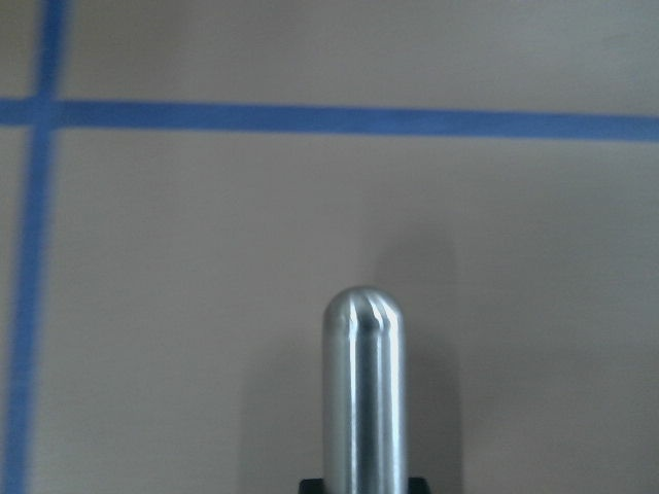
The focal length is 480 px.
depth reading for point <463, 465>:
0.163 m
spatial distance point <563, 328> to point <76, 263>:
0.170 m
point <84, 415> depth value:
0.162 m
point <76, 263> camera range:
0.164 m
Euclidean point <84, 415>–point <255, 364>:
0.060 m
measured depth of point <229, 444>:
0.162 m
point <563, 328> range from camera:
0.167 m
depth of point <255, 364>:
0.163 m
